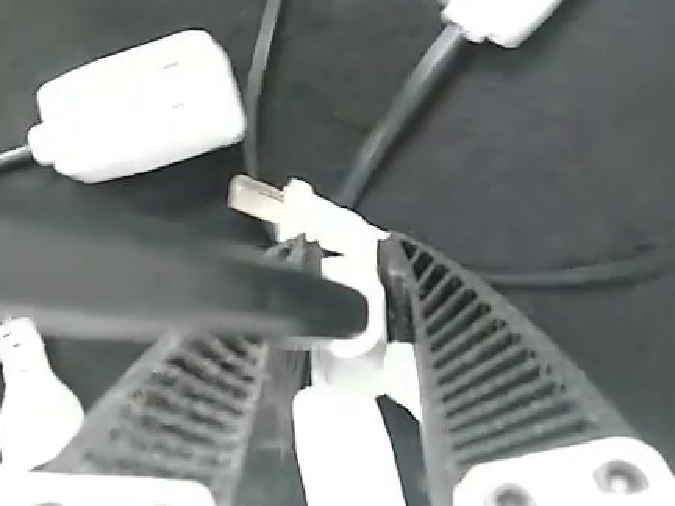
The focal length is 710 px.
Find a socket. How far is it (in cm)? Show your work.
Pixel: (139, 105)
Edges: (27, 147), (233, 78)
Size in pixels = √((233 - 27)² + (147 - 78)²) = 217 px
True size ≈ 6.0 cm
Depth = focal length × true size / size in pixels = 710 × 6.0 / 217 = 19.6 cm
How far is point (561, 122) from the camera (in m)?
0.226
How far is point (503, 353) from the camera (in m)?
0.097
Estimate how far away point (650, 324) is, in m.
0.212
